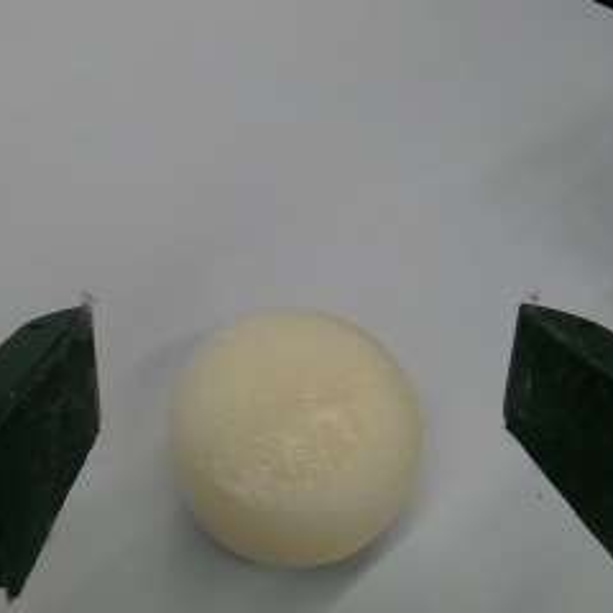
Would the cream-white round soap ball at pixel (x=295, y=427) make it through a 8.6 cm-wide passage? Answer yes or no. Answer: yes
